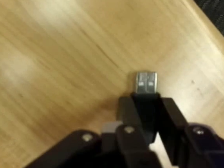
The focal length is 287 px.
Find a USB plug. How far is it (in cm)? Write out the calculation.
Pixel: (146, 83)
Endpoints: (145, 93), (145, 71)
Apparent size = 93 - 71 = 22 px
Physical size ≈ 1.3 cm
Depth = focal length · physical size / apparent size = 287 · 1.3 / 22 = 17.0 cm
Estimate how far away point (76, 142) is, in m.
0.11
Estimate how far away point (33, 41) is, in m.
0.16
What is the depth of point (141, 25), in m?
0.17
